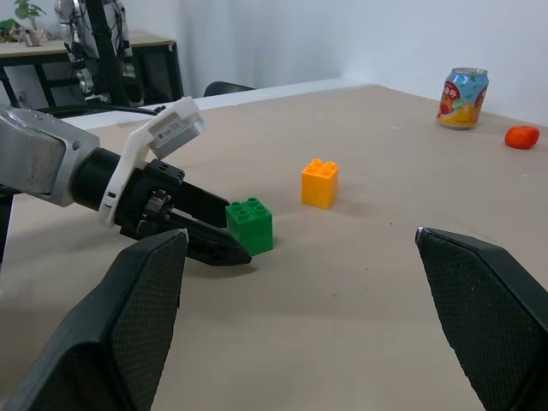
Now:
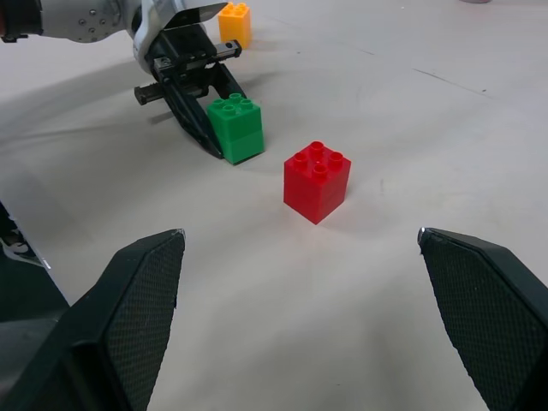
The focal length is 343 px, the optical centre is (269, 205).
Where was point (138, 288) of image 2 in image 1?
on the gripper
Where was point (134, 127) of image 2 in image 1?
hidden
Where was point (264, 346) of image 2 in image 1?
out of view
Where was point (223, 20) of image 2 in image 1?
[308, 178]
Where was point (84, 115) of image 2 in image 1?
hidden
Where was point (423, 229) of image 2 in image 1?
on the gripper
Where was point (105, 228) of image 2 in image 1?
out of view
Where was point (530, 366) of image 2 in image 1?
on the gripper
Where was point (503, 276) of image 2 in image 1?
on the gripper
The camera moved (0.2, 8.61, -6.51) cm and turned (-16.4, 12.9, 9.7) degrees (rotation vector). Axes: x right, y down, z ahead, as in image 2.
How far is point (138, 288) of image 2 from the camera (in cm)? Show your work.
Same point in image 1: it moves with the camera, so can't triangulate
Depth by eye ≈ 6.8 cm
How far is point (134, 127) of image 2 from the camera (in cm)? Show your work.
Same point in image 1: hidden, so can't triangulate
Depth by eye ≈ 29.7 cm
